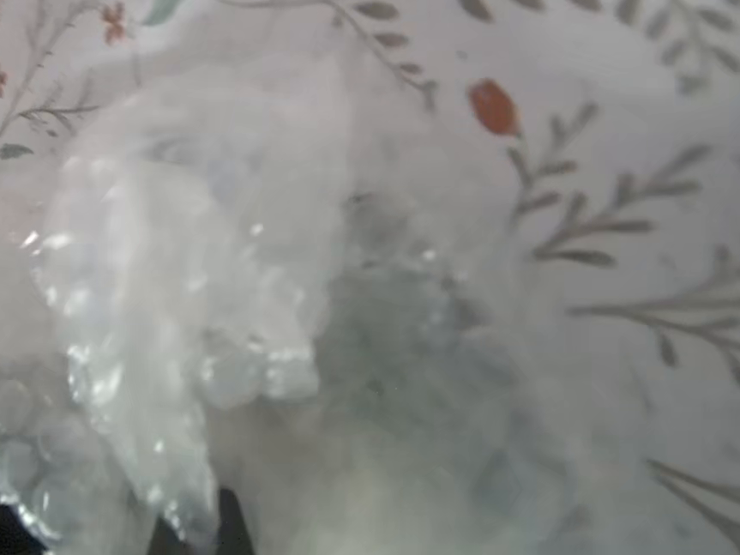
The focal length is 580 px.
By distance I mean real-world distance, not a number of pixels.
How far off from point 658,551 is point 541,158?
5.8cm

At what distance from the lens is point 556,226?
0.106 meters

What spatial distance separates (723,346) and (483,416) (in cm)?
3.7

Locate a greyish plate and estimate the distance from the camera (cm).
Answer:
(410, 335), 12.2 cm

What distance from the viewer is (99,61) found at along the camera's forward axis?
0.159 metres

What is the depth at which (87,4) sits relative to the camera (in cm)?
15.7

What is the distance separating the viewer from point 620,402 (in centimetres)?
10.7

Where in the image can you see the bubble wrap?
(167, 274)

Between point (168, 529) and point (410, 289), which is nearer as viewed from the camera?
point (168, 529)

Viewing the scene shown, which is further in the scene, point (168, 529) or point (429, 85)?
point (429, 85)

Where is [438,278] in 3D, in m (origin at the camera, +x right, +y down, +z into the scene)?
(0.011, -0.001, 0.117)

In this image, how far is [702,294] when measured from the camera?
0.099 metres

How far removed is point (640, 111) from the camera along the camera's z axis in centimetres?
9.7

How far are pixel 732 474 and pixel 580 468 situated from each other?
1.9 centimetres

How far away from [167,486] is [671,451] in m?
0.076

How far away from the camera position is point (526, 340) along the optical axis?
11.2cm

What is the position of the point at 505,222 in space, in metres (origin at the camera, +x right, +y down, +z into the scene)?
(0.022, -0.010, 0.110)

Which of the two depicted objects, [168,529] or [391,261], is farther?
[391,261]

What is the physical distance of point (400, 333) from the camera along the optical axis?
0.404ft
